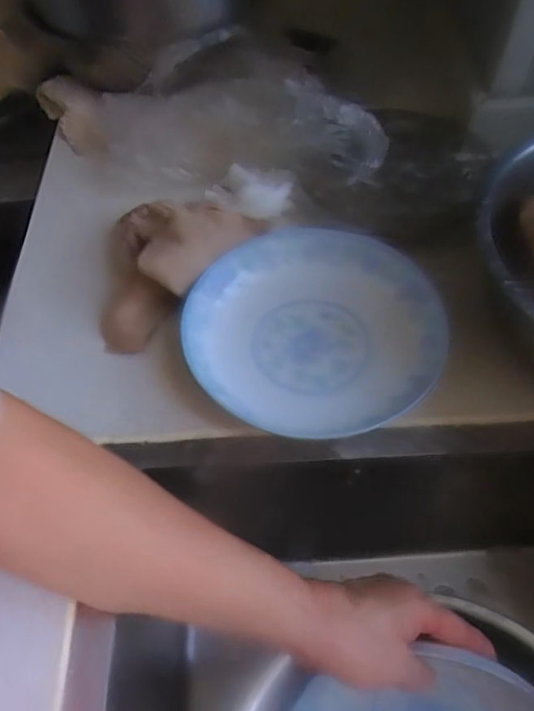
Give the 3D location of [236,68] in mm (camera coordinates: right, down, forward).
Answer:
(-26, -252, 486)

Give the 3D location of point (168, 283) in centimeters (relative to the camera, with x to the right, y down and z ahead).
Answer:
(-7.0, -5.1, 38.9)

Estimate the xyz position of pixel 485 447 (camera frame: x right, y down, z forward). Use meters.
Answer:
(0.143, 0.060, 0.348)

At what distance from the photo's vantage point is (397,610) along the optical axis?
0.300 meters

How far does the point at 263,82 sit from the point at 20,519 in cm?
38.0

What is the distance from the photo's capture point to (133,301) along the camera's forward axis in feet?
1.338

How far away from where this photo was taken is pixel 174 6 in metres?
0.470

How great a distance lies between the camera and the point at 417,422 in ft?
1.194

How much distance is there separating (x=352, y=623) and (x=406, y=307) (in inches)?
8.46

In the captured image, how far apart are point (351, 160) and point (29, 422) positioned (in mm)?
313

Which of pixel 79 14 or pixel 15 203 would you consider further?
pixel 15 203

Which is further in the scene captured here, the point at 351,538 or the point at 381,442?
the point at 351,538

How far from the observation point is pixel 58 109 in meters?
0.567

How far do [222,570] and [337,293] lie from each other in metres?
0.216

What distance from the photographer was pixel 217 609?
0.288 m

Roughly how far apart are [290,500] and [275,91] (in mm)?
338

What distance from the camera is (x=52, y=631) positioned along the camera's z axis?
11.34 inches

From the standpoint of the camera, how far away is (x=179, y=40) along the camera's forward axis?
494 mm

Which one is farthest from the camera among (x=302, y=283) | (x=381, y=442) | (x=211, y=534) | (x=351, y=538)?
(x=351, y=538)

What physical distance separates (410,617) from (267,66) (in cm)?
42.9

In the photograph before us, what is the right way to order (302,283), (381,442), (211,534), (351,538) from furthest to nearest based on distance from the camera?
(351,538), (302,283), (381,442), (211,534)

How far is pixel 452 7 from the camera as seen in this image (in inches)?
28.88
